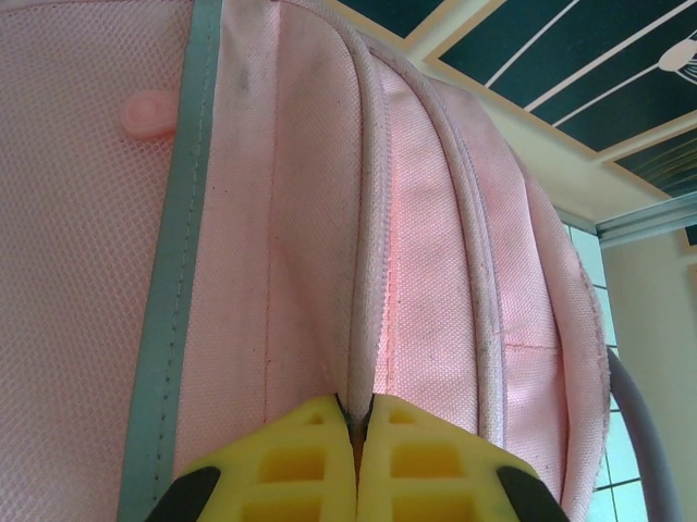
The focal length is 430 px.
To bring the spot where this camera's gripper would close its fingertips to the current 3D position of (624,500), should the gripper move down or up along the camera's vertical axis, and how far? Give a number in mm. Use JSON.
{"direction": "down", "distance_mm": 312}

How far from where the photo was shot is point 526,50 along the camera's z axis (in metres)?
0.411

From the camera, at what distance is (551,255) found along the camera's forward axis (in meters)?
0.142

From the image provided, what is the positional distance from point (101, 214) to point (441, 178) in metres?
0.088

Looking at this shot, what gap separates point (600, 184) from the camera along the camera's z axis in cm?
66.6

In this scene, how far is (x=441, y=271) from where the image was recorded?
0.117 metres

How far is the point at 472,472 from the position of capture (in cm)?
6.3

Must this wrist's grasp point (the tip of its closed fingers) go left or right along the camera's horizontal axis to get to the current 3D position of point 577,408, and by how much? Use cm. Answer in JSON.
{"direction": "right", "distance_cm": 7.0}

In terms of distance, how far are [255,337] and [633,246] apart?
0.881m

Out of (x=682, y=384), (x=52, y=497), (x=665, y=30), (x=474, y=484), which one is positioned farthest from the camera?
(x=682, y=384)

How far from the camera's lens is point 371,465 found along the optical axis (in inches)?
2.52

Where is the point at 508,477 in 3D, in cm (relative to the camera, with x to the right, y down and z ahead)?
(2.3, 3.1, 6.1)

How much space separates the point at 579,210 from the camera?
0.758 m

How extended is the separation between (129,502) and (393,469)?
5.9cm

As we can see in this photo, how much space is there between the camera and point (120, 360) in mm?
96

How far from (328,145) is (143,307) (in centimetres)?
5.7

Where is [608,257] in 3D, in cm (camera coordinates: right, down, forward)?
(49.9, -1.2, 81.5)

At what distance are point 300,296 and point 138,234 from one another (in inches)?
1.55

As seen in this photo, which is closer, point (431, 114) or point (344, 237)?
point (344, 237)

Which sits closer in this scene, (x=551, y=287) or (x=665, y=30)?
(x=551, y=287)

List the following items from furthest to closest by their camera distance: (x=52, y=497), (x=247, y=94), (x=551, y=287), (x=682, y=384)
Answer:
(x=682, y=384)
(x=551, y=287)
(x=247, y=94)
(x=52, y=497)

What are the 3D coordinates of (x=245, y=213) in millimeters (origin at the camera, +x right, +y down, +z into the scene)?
(-26, -13, 110)

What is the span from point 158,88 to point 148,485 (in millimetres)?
92

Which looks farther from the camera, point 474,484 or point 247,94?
point 247,94

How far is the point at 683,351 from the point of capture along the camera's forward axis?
69.8 centimetres

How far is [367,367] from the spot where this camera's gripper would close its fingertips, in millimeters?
16

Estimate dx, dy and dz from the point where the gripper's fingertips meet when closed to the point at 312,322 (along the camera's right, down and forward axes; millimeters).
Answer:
(-9, -21, 6)
